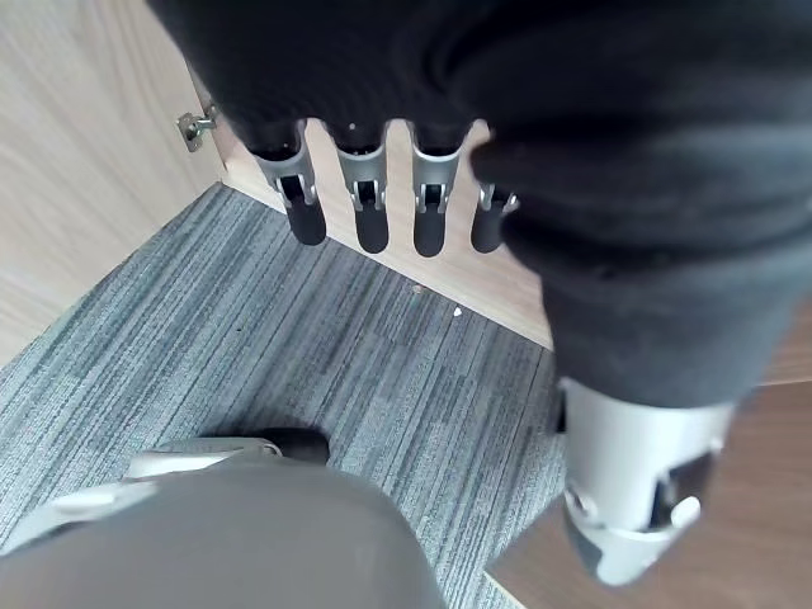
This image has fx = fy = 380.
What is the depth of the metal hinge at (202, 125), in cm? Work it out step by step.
Real span ≈ 4.6 cm
Edges: (181, 136), (215, 120)
Span in the image = √((215 − 181)² + (136 − 120)²) = 38 px
Distance from the camera = focal length × real span / span in the image = 380 × 4.6 / 38 = 46.0 cm
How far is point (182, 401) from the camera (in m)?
0.551
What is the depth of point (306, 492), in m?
0.195
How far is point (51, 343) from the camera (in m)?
0.532
